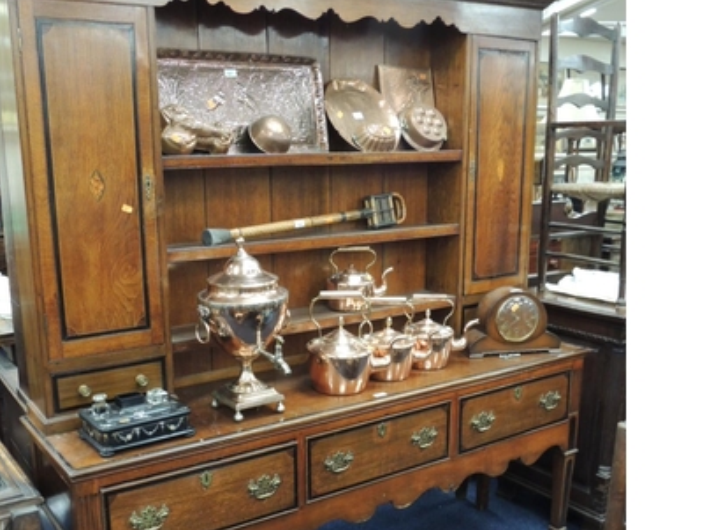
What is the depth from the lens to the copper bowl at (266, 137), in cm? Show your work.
Edge pixels: (247, 134), (291, 134)
True span across the line of sight ≈ 13.3 cm
Span in pixels = 291 − 247 = 44 px
Focal length ≈ 720 px
Distance from the camera = focal length × true span / span in pixels = 720 × 13.3 / 44 = 217.6 cm
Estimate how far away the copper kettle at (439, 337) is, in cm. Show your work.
Edge pixels: (426, 308), (443, 368)
True span across the line of sight ≈ 20.2 cm
Span in pixels = √((443 − 426)² + (368 − 308)²) = 62 px
Distance from the camera = focal length × true span / span in pixels = 720 × 20.2 / 62 = 234.6 cm
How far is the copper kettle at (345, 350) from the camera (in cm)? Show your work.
Edge pixels: (352, 292), (352, 395)
True span across the line of sight ≈ 30.5 cm
Span in pixels = 395 − 292 = 103 px
Distance from the camera = focal length × true span / span in pixels = 720 × 30.5 / 103 = 213.2 cm
